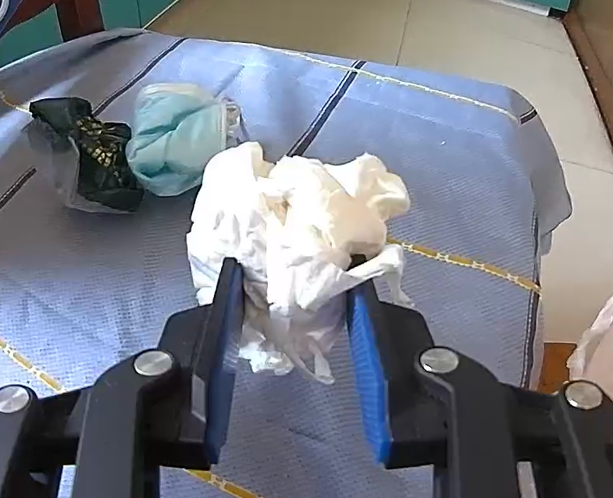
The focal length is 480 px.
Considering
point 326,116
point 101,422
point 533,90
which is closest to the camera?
point 101,422

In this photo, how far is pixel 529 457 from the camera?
72mm

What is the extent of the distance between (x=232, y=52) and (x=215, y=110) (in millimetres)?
141

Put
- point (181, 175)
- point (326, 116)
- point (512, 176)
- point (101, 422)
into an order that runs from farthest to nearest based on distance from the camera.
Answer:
point (326, 116), point (512, 176), point (181, 175), point (101, 422)

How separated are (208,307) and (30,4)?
1.152ft

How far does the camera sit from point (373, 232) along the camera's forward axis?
0.372ft

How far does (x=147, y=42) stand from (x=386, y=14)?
3.808ft

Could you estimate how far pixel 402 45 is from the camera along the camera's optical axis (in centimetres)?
123.5

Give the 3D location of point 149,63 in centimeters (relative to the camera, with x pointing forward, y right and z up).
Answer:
(37.5, -13.6, 15.5)

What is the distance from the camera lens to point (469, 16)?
1.386 m

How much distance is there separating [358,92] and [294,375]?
228 mm

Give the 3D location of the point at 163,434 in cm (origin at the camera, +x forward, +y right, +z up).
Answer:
(7.2, -2.2, -3.1)

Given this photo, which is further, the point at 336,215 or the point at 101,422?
the point at 336,215

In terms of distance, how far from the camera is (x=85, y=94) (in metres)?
0.346

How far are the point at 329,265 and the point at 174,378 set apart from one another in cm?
4.1

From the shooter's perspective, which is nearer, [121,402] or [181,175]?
[121,402]

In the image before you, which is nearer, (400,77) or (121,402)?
(121,402)

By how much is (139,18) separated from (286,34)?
16.22 inches

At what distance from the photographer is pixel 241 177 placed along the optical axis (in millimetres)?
117

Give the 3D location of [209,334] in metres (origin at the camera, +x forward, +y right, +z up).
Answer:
(0.090, -0.018, -0.017)

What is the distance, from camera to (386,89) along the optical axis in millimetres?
355

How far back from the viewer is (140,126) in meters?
0.246

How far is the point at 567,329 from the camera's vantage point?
0.719 m
